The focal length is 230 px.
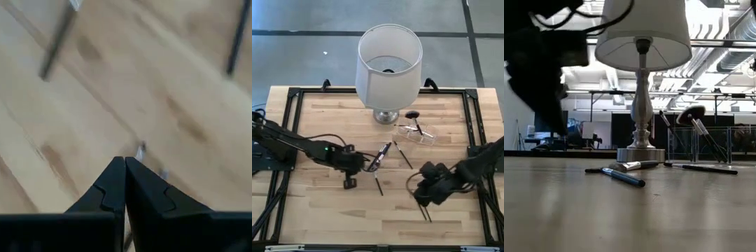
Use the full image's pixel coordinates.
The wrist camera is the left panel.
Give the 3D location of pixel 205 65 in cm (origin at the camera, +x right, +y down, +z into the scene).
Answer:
(6.9, -5.3, 20.5)

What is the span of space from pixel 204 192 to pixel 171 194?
0.461ft

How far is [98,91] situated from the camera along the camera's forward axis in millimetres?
226

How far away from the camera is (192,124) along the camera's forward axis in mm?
203

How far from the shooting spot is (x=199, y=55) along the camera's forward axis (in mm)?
207

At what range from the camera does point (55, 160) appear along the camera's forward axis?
230mm

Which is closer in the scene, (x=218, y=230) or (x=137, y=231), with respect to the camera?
(x=218, y=230)

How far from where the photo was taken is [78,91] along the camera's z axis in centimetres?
23.1

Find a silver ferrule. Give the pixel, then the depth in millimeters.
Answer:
(142, 150), 211 millimeters

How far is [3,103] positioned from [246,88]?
24.9cm

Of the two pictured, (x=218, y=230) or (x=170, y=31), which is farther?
(x=170, y=31)

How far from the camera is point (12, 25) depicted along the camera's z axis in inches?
10.22

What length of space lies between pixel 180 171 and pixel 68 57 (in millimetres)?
160

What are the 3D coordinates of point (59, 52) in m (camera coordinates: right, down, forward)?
(-0.072, -0.079, 0.241)

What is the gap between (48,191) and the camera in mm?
229

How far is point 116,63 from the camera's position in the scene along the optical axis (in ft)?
0.74

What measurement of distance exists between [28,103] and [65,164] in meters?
0.08

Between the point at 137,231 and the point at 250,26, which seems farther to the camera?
the point at 250,26
